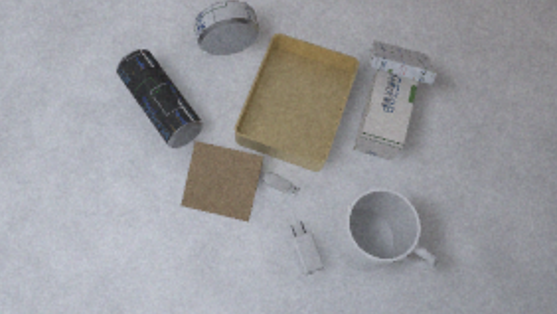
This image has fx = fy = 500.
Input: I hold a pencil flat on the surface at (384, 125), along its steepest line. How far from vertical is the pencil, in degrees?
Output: 90
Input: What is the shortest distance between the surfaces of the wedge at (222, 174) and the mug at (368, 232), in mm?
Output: 105
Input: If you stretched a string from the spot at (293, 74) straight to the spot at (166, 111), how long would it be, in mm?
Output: 188
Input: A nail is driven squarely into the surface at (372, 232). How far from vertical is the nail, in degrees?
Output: 0
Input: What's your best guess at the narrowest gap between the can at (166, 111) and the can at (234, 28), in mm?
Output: 57
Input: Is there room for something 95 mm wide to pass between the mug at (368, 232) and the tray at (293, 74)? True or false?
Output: false
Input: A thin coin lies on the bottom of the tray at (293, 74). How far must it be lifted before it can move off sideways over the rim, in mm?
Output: 34
